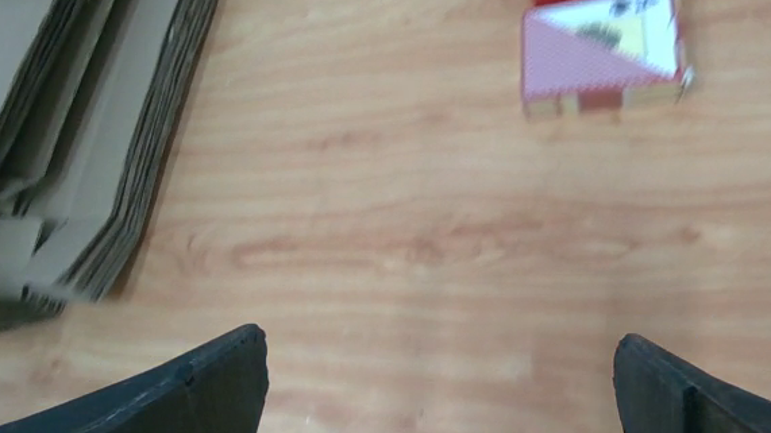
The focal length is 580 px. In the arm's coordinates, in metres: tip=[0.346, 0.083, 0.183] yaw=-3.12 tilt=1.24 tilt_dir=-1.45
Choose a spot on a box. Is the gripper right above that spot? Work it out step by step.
Box: at (605, 58)
Going straight down, the gripper lands at: (548, 409)
Gap right in the image ≈ 0.047 m
Gap up in the image ≈ 0.192 m
Image right, in the arm's axes = (cos(yaw), sin(yaw)) = (cos(-3.12), sin(-3.12)) = (-1.000, -0.022)
Image up, in the arm's axes = (-sin(yaw), cos(yaw)) = (0.022, -1.000)
Move = gap right × image right + gap up × image up = 0.047 × (-1.000, -0.022) + 0.192 × (0.022, -1.000) = (-0.043, -0.193) m
Target = tip + move = (0.346, 0.083) + (-0.043, -0.193) = (0.303, -0.110) m
Distance to move = √((-0.043)² + (-0.193)²) = 0.198 m
Lined up (within 0.02 m)? 0.198 ≥ 0.02, so no
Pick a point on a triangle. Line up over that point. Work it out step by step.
Triangle: at (570, 65)
Going straight down, the gripper lands at: (548, 409)
Gap right in the image ≈ 0.027 m
Gap up in the image ≈ 0.192 m
Image right, in the arm's axes = (cos(yaw), sin(yaw)) = (cos(-3.12), sin(-3.12)) = (-1.000, -0.022)
Image up, in the arm's axes = (-sin(yaw), cos(yaw)) = (0.022, -1.000)
Move = gap right × image right + gap up × image up = 0.027 × (-1.000, -0.022) + 0.192 × (0.022, -1.000) = (-0.023, -0.193) m
Target = tip + move = (0.346, 0.083) + (-0.023, -0.193) = (0.323, -0.110) m
Distance to move = √((-0.023)² + (-0.193)²) = 0.194 m
Lined up to begin with (within 0.02 m)? 0.194 ≥ 0.02, so no
